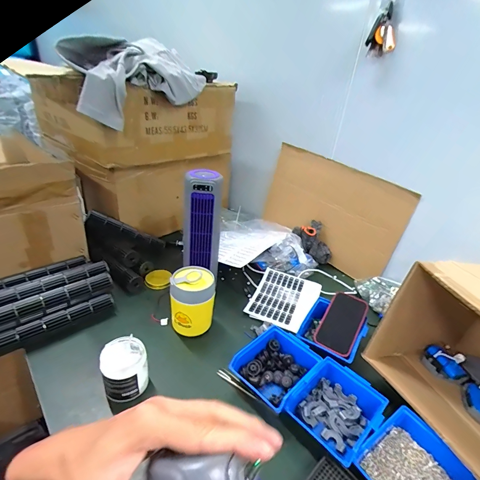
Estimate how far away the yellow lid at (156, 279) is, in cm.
81.2
